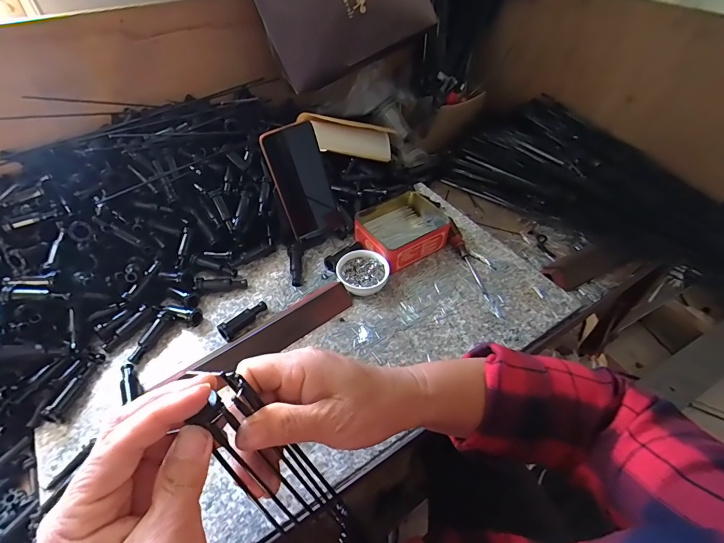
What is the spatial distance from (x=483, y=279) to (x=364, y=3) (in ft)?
1.531

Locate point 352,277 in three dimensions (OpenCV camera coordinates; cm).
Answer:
(-1.4, 0.9, 52.5)

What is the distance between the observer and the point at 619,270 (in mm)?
589

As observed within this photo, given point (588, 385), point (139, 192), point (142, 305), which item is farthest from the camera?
point (139, 192)

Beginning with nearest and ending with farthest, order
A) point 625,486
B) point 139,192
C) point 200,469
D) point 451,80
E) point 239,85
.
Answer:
point 200,469
point 625,486
point 139,192
point 239,85
point 451,80

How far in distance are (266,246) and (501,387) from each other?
398mm

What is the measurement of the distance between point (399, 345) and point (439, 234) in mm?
193

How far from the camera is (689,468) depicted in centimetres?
23.7

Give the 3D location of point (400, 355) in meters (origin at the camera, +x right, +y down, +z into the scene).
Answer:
(0.048, 0.104, 0.460)

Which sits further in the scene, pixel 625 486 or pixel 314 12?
pixel 314 12

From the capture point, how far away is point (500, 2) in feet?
2.408

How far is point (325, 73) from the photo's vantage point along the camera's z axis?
2.011 feet

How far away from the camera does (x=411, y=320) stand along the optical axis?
19.45 inches

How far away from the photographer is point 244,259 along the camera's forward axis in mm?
538

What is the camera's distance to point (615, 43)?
0.607m

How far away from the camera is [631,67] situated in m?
0.570

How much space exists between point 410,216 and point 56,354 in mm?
518

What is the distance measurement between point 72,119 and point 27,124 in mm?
54

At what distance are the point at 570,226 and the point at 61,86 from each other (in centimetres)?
82.8

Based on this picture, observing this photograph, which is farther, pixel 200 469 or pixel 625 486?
pixel 625 486

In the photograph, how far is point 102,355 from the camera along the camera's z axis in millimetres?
452

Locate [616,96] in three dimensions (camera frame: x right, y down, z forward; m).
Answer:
(0.442, -0.304, 0.643)

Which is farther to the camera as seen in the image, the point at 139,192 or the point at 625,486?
the point at 139,192
